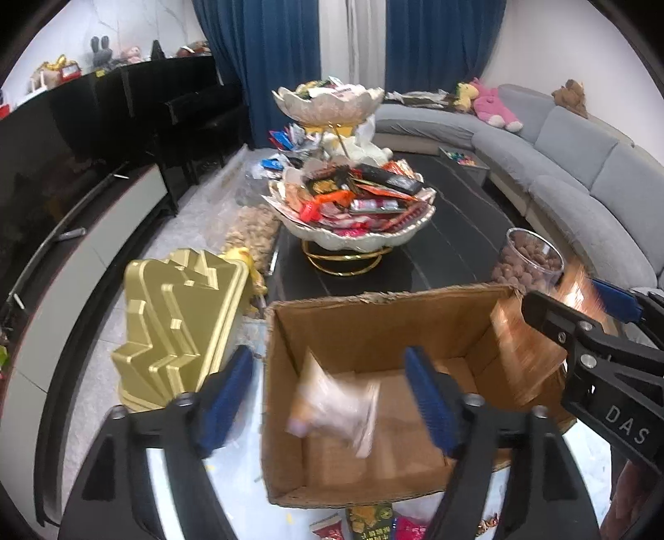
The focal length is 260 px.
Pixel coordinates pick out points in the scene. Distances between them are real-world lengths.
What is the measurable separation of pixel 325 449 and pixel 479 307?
220mm

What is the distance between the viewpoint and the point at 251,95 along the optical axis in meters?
1.811

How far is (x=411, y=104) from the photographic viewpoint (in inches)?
57.75

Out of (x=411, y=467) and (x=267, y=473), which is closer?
(x=267, y=473)

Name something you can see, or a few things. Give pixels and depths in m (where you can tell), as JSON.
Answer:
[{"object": "pale packet", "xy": [332, 408]}, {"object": "cardboard box", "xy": [365, 310], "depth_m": 0.204}]

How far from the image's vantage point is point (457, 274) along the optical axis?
42.0 centimetres

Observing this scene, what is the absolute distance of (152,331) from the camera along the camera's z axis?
180 millimetres

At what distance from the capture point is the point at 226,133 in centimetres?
159.3

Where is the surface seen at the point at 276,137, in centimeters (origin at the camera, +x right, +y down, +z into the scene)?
(-16.3, -44.3, 68.2)

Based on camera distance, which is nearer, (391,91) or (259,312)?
(259,312)

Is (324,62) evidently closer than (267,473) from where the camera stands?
No

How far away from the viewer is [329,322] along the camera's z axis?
213mm

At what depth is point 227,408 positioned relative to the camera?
0.270 ft

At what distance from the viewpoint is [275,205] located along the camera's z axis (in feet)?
1.180

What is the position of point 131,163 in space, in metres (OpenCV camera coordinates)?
(-1.256, -0.753, 1.128)

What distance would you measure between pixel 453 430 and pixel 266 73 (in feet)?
8.387

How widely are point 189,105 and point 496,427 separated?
180.8 cm

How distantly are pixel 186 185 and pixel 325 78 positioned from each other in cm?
149.6
